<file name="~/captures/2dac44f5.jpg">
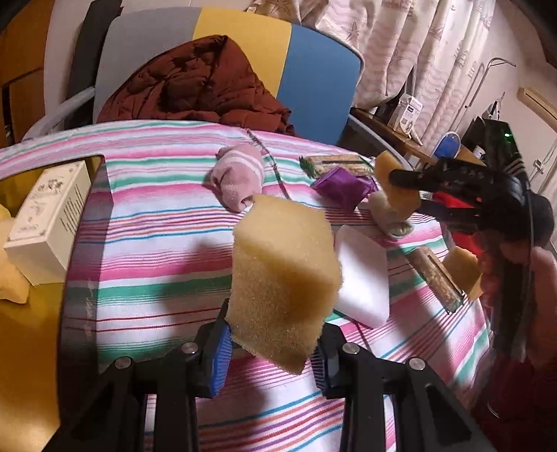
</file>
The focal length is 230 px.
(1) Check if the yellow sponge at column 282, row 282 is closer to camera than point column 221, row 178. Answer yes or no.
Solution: yes
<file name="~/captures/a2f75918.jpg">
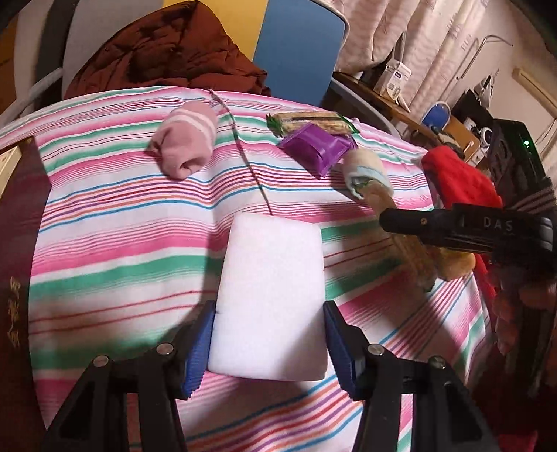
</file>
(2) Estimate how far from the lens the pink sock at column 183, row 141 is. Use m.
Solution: about 0.159 m
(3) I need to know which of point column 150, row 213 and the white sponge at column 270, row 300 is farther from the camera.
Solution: point column 150, row 213
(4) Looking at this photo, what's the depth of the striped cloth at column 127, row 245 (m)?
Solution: about 0.119 m
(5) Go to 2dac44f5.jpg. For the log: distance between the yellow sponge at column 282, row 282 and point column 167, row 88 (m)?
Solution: about 0.838 m
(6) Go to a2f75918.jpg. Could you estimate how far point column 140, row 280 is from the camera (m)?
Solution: about 0.110 m
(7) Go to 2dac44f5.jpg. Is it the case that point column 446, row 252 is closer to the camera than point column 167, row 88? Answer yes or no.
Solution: yes
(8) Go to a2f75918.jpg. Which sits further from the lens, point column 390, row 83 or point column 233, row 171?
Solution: point column 390, row 83
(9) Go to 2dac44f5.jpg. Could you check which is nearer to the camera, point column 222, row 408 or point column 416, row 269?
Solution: point column 222, row 408
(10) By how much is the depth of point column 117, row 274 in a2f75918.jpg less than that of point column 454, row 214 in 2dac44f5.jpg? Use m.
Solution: 0.094 m
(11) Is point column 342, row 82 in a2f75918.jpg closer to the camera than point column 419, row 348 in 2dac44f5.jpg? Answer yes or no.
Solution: no
